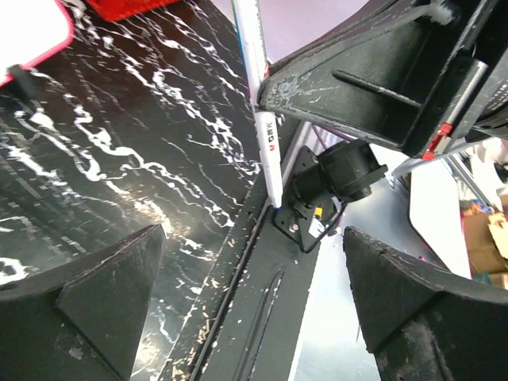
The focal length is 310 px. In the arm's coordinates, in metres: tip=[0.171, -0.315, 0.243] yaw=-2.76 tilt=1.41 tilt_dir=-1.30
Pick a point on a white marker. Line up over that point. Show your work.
White marker: pixel (271, 139)
Going straight down, the gripper lands at: (114, 300)
Error right in the image ≈ -0.007 m (as if seen from straight overhead; perspective puts the point's pixel right of the landing spot)
Error up in the image ≈ 0.038 m
Image right, in the arm's axes = (cos(yaw), sin(yaw)) = (cos(-2.76), sin(-2.76)) = (-0.928, -0.372)
Image up, in the arm's axes = (-sin(yaw), cos(yaw)) = (0.372, -0.928)
Move = error right × image right + error up × image up = -0.007 × (-0.928, -0.372) + 0.038 × (0.372, -0.928) = (0.021, -0.033) m
Goal = tip + move = (0.171, -0.315) + (0.021, -0.033) = (0.192, -0.348) m
Distance to move = √(0.021² + (-0.033)²) = 0.039 m
Lined up before the move (within 0.02 m)? 0.039 ≥ 0.02, so no
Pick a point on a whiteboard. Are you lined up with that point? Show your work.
Whiteboard: pixel (36, 27)
Going straight down, the gripper lands at: (114, 300)
Error right in the image ≈ -0.150 m
Error up in the image ≈ 0.243 m
Image right, in the arm's axes = (cos(yaw), sin(yaw)) = (cos(-2.76), sin(-2.76)) = (-0.928, -0.372)
Image up, in the arm's axes = (-sin(yaw), cos(yaw)) = (0.372, -0.928)
Move = error right × image right + error up × image up = -0.150 × (-0.928, -0.372) + 0.243 × (0.372, -0.928) = (0.230, -0.170) m
Goal = tip + move = (0.171, -0.315) + (0.230, -0.170) = (0.401, -0.485) m
Distance to move = √(0.230² + (-0.170)²) = 0.286 m
Lined up (within 0.02 m)? 0.286 ≥ 0.02, so no
